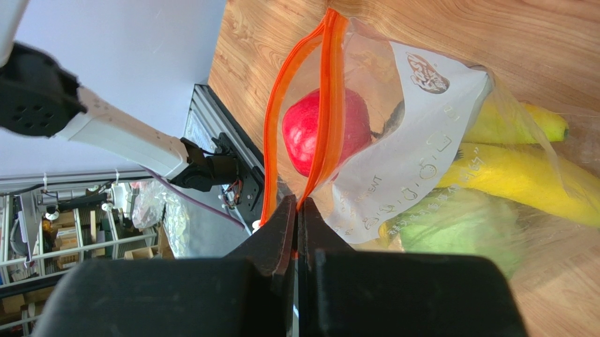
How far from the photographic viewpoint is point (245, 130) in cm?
63.0

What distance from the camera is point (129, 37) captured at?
651 millimetres

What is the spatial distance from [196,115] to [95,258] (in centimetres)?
411.7

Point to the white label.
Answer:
(416, 140)

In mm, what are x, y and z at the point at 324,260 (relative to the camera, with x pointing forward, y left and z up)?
(35, -3, -11)

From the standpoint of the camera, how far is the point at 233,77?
26.07 inches

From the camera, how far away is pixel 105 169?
2.730 feet

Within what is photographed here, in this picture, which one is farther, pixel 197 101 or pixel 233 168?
pixel 197 101

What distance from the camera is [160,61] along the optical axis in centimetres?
72.5

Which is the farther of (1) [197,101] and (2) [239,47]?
(1) [197,101]

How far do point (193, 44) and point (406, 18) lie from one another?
559 millimetres

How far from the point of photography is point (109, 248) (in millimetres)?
4005

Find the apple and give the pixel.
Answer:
(310, 127)

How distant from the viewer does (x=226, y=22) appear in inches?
26.37

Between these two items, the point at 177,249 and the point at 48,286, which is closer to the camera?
the point at 177,249

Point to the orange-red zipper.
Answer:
(325, 105)

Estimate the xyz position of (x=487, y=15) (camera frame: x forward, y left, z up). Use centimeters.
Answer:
(27.9, -17.9, 14.2)

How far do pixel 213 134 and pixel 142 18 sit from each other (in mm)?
289

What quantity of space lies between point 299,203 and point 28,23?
0.701m

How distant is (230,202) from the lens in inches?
27.09
